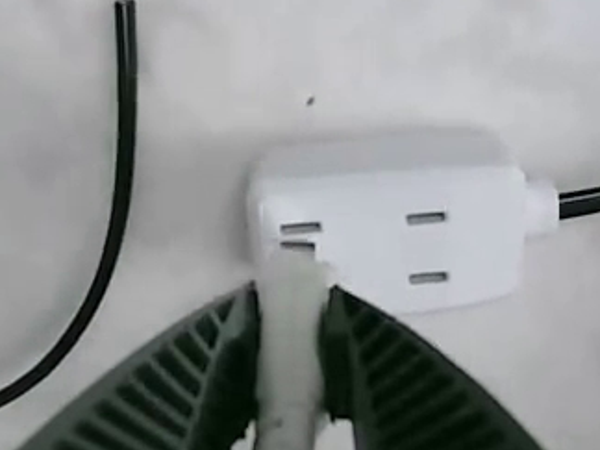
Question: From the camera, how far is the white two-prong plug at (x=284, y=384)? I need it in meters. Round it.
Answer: The camera is 0.12 meters from the white two-prong plug at (x=284, y=384).

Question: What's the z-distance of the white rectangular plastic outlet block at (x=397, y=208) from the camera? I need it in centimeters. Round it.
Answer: 15 centimeters or so.

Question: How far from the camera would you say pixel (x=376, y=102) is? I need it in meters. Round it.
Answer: It's roughly 0.15 meters from the lens.

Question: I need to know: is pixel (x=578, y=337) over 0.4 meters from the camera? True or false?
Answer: False.

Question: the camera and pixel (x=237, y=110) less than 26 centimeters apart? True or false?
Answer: True.

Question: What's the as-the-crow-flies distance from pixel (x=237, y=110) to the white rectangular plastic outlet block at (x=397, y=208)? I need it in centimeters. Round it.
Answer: Best guess: 3 centimeters.

